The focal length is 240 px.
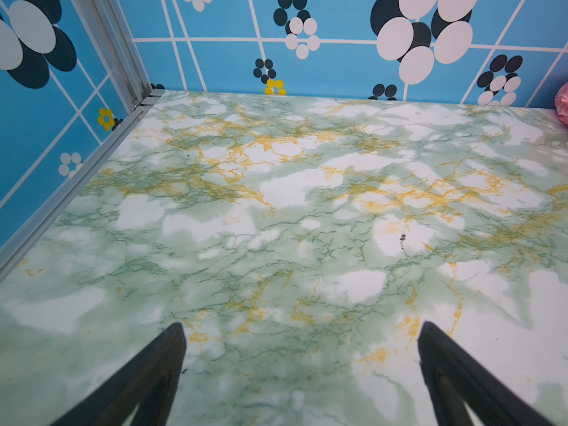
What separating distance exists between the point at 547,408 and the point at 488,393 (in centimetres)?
14.8

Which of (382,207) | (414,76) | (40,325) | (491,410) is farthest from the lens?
(414,76)

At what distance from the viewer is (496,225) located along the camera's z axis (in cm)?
22.0

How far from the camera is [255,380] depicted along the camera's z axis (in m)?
0.156

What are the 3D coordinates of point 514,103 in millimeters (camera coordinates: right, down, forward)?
(422, -188, 396)

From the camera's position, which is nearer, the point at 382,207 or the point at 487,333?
the point at 487,333

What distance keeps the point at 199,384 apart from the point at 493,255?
0.250m

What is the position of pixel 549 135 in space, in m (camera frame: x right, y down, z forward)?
(0.385, -0.105, 0.311)

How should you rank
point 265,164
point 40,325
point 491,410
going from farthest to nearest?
point 265,164 → point 40,325 → point 491,410

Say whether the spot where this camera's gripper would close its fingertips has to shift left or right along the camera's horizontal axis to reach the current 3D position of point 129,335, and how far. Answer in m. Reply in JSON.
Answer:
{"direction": "left", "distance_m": 0.109}

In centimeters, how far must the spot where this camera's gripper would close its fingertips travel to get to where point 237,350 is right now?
8.7

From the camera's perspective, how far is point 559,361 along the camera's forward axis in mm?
153

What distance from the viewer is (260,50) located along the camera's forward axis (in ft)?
1.225

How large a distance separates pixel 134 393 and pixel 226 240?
145 mm

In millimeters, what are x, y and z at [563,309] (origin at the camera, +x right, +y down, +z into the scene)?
(214, 70, 172)

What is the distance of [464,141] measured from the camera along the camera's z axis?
0.302m

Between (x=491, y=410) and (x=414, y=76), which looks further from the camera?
(x=414, y=76)

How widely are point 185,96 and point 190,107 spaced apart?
0.036 meters

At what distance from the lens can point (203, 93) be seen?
38.0 cm

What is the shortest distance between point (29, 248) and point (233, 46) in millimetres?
343

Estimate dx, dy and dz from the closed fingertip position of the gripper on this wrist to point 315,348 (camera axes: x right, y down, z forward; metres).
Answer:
(0.016, 0.040, 0.068)

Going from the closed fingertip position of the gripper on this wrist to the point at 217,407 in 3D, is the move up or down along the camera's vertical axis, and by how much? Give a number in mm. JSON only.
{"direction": "down", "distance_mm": 60}

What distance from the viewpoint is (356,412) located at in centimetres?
14.4

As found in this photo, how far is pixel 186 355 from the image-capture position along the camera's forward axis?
16.5 cm

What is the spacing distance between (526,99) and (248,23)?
0.500m

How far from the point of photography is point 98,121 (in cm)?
37.0

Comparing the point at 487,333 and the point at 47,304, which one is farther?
the point at 47,304
